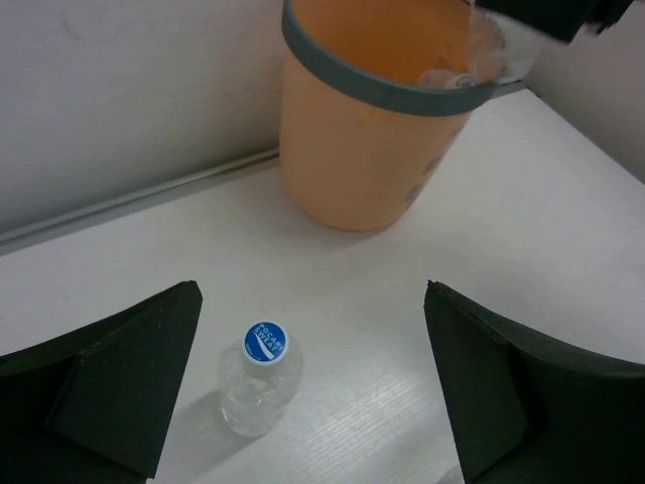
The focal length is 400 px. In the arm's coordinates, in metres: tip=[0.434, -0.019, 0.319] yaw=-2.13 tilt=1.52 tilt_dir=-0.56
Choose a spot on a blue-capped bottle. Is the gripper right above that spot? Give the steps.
Blue-capped bottle: pixel (260, 367)
Spot straight below the gripper: (280, 445)
Gap right in the picture: about -0.019 m
Gap up in the picture: about 0.007 m
Picture right, in the arm's axes = (cos(yaw), sin(yaw)) = (cos(-2.13), sin(-2.13)) = (-0.531, -0.848)
Picture up, in the arm's axes = (-sin(yaw), cos(yaw)) = (0.848, -0.531)
Move = gap right * picture right + gap up * picture up = -0.019 * (-0.531, -0.848) + 0.007 * (0.848, -0.531) = (0.016, 0.012) m
New position = tip + move = (0.434, -0.019) + (0.016, 0.012) = (0.450, -0.007) m
Length of the move = sqrt(0.016^2 + 0.012^2) = 0.02000 m
Lined up (within 0.02 m)? 0.02000 >= 0.02, so no
